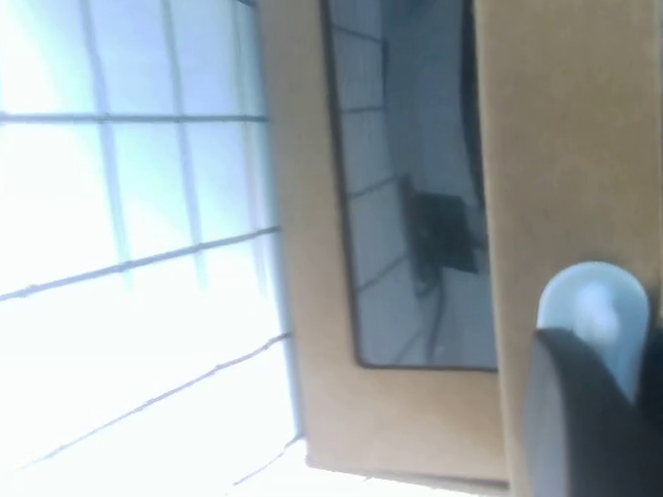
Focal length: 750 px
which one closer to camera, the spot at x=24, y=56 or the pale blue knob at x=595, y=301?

the pale blue knob at x=595, y=301

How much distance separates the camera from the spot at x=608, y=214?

11.8 cm

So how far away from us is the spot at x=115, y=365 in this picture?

24.2 cm

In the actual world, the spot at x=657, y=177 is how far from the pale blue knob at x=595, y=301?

2.1 cm

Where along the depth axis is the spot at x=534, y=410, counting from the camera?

10.9 cm

